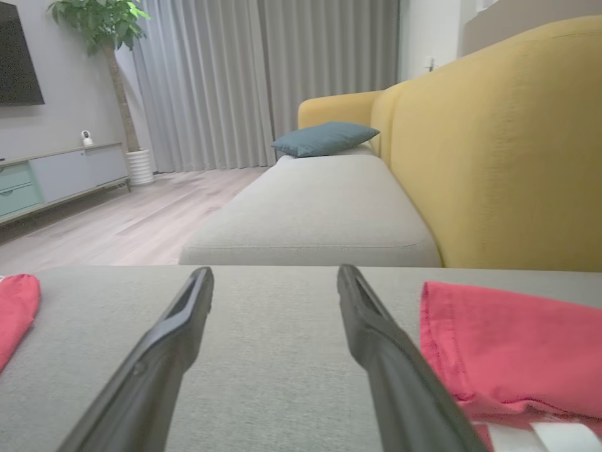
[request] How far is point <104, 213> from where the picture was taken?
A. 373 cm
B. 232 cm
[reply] B
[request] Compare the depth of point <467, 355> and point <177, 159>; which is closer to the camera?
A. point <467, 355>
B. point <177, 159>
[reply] A
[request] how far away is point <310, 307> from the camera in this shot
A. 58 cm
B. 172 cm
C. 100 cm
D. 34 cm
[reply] D
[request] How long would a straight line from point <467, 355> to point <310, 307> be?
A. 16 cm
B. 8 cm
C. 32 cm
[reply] A
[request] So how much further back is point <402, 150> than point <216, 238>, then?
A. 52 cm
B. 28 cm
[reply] A
